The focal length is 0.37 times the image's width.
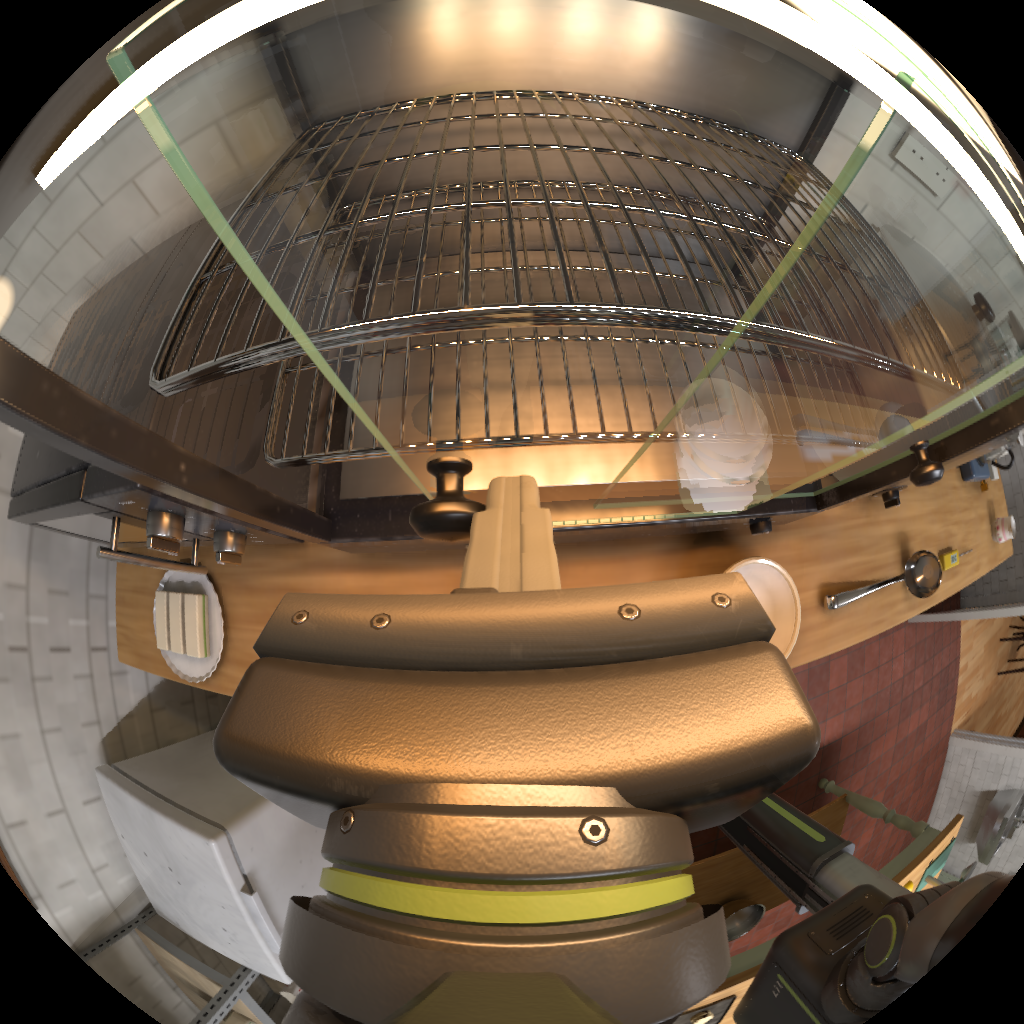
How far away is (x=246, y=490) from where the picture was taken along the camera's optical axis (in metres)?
0.199

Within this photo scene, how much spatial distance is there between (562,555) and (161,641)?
0.600 m

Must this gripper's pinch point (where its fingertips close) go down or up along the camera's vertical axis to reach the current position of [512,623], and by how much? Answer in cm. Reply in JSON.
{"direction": "down", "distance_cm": 2.8}

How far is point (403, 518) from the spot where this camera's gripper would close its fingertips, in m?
0.192

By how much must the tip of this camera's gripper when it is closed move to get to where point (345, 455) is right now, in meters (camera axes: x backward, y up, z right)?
(-0.059, 0.029, -0.108)

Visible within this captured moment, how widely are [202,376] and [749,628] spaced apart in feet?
0.672

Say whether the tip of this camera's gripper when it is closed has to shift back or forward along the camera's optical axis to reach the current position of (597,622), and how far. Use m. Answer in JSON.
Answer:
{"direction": "back", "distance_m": 0.096}

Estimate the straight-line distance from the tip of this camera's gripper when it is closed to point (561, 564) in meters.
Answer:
0.268

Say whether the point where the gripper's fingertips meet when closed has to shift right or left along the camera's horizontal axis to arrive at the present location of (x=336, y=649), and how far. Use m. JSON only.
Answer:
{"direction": "left", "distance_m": 0.036}

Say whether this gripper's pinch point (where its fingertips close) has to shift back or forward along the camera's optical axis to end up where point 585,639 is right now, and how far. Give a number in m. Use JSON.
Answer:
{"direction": "back", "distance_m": 0.099}

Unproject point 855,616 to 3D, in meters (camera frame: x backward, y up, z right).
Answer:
(-0.391, -0.162, 0.534)

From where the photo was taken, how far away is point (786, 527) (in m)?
0.423

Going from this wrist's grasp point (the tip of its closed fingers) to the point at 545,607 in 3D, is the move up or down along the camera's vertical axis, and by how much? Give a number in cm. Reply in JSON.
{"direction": "down", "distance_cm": 2.6}

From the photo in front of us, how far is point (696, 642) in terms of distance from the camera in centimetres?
6.0

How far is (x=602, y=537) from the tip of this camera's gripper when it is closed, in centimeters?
24.1

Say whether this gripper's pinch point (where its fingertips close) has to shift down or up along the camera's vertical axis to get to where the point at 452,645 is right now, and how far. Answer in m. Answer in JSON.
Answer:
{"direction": "down", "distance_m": 0.032}

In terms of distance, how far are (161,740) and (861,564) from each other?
1.878 metres

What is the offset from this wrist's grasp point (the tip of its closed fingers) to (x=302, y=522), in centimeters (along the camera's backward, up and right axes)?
(-10.8, -1.5, -17.1)

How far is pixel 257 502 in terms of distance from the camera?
8.31 inches

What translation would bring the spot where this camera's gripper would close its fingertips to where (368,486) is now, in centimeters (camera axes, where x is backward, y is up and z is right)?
(-16.7, 1.7, -13.5)
